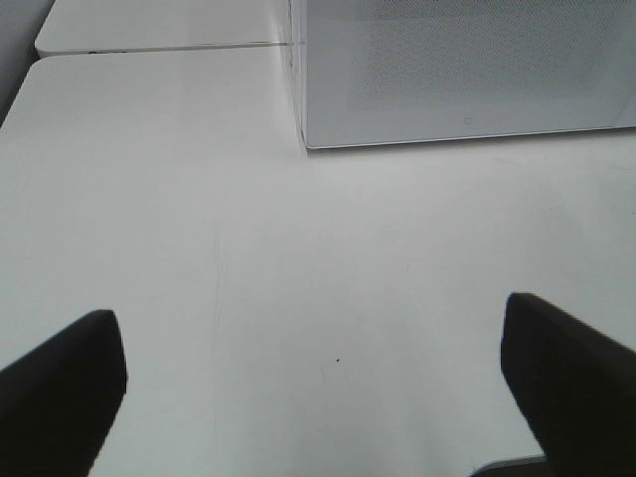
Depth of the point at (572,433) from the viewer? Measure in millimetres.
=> It's roughly 95 millimetres from the lens.
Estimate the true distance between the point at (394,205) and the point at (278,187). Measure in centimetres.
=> I'd say 12 centimetres.
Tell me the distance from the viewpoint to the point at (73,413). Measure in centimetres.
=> About 10 centimetres.
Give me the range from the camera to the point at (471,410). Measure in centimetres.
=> Roughly 36 centimetres from the viewpoint.
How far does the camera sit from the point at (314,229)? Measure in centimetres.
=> Estimated at 47 centimetres.
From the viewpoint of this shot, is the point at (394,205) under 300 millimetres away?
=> No
